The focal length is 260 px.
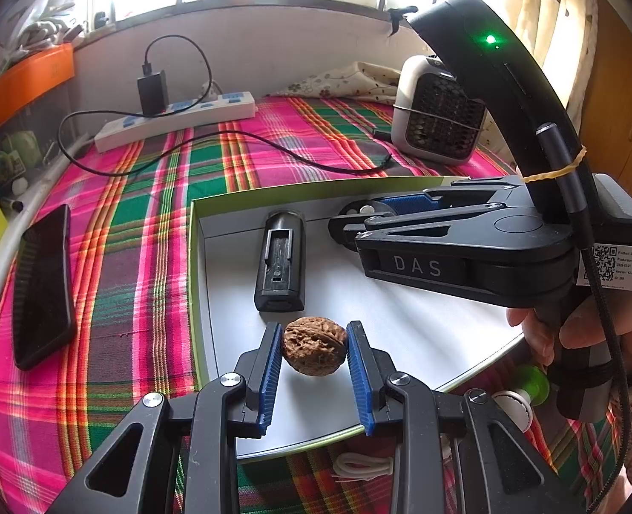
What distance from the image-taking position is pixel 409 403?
6.5 centimetres

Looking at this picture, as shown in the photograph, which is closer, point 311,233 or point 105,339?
point 105,339

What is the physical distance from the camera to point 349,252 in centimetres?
18.1

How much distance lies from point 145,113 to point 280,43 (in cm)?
28.9

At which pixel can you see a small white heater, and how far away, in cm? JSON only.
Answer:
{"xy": [439, 108], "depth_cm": 24.6}

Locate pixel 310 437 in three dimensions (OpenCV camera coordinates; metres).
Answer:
(-0.002, 0.085, 0.103)

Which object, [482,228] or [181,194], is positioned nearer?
[482,228]

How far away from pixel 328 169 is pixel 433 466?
0.247m

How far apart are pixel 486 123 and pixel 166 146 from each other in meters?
0.813

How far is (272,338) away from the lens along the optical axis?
10.4 centimetres

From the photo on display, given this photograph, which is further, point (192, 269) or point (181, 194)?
point (181, 194)

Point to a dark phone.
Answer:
(43, 287)

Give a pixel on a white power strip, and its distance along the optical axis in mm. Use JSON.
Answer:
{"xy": [177, 119], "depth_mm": 296}

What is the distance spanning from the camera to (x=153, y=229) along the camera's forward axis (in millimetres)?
180

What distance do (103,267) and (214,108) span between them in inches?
10.55

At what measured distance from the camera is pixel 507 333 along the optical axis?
5.83 inches

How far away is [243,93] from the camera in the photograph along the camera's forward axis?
14.02 inches

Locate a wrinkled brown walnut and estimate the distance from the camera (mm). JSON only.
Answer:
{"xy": [314, 345], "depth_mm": 106}

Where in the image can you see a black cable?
(228, 132)

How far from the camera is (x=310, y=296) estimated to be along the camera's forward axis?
0.508 ft

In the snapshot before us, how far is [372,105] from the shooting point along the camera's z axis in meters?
0.448

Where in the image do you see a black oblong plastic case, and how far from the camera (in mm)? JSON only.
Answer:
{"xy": [280, 262], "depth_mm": 143}

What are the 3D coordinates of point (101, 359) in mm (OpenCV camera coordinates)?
(-130, 61, 110)
